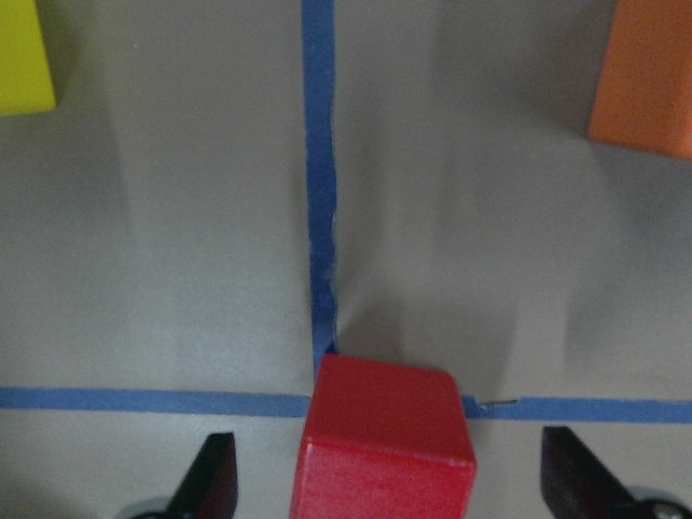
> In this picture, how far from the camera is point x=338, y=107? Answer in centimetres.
Approx. 16.1 centimeters
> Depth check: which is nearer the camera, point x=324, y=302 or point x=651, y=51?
Point x=651, y=51
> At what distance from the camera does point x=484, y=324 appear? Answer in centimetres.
Approx. 17.8 centimeters
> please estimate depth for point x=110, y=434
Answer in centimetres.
Approx. 20.4 centimeters
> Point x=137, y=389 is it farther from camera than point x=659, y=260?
Yes
